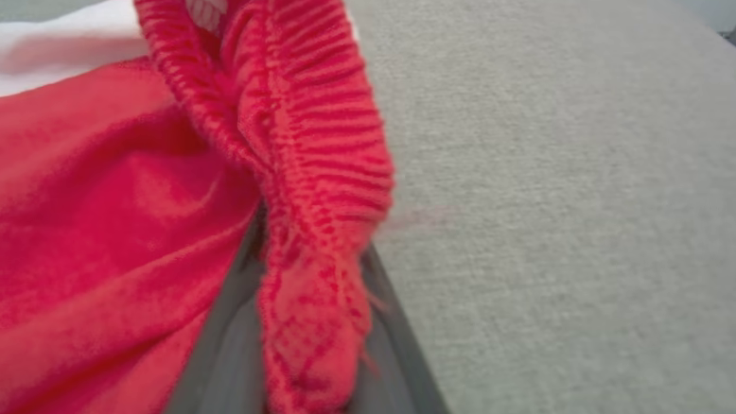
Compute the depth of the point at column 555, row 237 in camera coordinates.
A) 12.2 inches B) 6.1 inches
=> B
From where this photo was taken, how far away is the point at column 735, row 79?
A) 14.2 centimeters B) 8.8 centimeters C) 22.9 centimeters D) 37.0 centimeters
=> C
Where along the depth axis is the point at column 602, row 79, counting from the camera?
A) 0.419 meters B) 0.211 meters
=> B
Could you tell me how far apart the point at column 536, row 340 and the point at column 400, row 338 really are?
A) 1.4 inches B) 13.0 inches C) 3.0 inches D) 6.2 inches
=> C
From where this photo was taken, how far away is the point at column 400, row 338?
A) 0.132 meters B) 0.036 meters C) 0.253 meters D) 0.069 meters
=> D
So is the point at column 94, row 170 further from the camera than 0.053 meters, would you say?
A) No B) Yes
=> B
